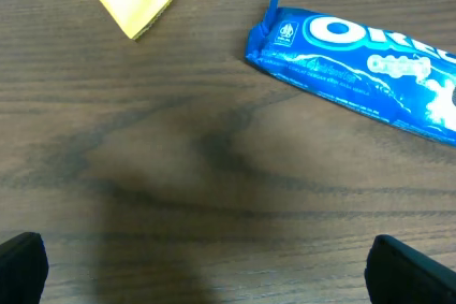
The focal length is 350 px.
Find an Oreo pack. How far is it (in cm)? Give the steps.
Pixel: (418, 87)
Endpoints: (388, 123), (418, 42)
Size in the image = sqrt((418 - 388)**2 + (123 - 42)**2) = 86 px
Actual size ~ 4.6 cm
Depth = focal length * actual size / size in the image = 350 * 4.6 / 86 = 18.7 cm
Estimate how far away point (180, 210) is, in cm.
19.4
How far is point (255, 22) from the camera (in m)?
0.237
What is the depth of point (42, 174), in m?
0.201
